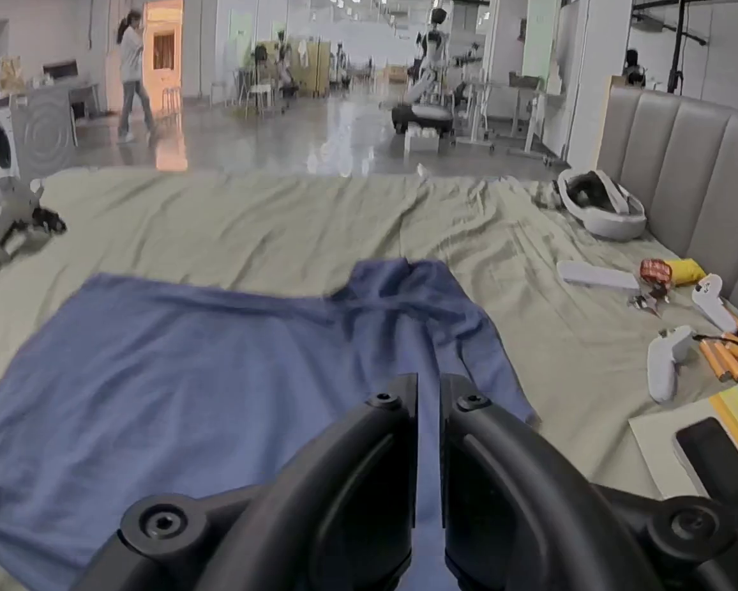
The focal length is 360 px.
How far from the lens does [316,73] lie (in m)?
5.85

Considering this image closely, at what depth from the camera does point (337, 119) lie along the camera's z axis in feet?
15.15

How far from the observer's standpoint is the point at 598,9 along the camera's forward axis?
1908 millimetres

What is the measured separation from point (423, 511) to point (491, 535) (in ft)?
0.78

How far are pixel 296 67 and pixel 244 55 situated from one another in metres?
1.23

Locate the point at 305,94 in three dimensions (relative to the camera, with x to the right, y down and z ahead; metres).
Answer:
(-1.312, -3.685, 6.060)

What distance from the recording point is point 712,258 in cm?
48.2

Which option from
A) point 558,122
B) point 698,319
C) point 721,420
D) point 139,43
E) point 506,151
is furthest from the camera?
point 139,43

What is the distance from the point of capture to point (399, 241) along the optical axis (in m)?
0.66

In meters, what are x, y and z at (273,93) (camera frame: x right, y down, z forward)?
(-1.654, -3.148, 5.143)

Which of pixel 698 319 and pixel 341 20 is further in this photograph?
pixel 341 20

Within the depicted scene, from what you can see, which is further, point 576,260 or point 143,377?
point 576,260

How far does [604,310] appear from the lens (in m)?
0.48

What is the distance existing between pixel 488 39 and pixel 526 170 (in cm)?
312.6

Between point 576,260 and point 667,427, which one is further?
point 576,260

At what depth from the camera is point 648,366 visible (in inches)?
14.68

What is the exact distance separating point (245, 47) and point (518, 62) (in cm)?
524.3

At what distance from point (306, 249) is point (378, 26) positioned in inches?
267.08

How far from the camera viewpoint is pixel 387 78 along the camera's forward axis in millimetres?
5719

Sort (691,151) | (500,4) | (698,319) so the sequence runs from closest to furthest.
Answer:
(698,319)
(691,151)
(500,4)

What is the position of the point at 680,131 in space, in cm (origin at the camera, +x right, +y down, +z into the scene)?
(66.6, -33.0, 52.2)

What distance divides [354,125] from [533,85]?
2.29 meters

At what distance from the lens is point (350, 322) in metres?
0.44
